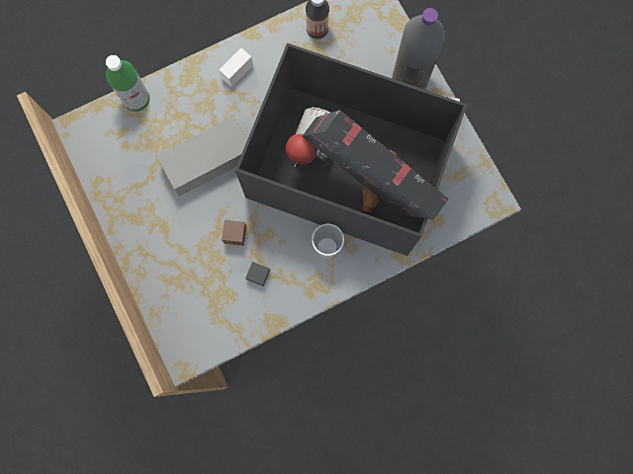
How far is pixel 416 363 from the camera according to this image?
248.3 centimetres

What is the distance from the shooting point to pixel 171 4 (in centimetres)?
276.3

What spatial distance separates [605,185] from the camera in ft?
8.58

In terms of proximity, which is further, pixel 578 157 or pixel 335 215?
pixel 578 157

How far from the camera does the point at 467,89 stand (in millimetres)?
2693

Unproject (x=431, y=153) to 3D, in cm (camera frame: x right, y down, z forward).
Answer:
(27.3, -19.8, 165.5)

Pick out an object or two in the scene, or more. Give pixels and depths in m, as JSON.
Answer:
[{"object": "box", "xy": [204, 156], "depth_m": 1.591}]

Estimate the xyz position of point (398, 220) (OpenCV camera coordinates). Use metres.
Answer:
(0.189, -0.038, 1.622)

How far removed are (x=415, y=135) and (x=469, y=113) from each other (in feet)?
3.59

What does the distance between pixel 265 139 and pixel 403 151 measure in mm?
328

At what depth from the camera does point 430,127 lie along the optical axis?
161.7 cm

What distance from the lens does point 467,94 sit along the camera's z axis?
2.69 metres

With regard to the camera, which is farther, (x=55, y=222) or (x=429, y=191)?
(x=55, y=222)

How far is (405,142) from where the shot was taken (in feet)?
5.45

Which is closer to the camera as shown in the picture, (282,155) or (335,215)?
(335,215)

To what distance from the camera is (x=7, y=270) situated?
254.9 centimetres

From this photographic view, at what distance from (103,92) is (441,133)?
1.57 m

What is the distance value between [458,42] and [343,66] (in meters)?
1.41
